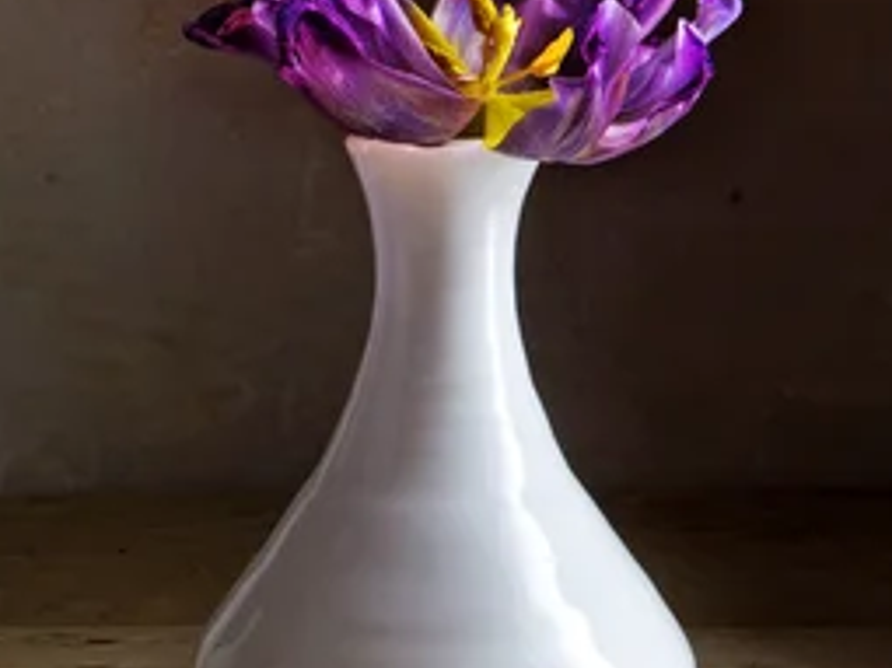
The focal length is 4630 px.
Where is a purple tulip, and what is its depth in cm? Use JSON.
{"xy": [480, 36], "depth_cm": 104.8}
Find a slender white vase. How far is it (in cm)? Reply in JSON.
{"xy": [442, 582], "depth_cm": 104.3}
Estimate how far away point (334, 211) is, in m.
1.574
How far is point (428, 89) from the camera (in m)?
1.031
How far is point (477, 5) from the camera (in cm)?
103.8
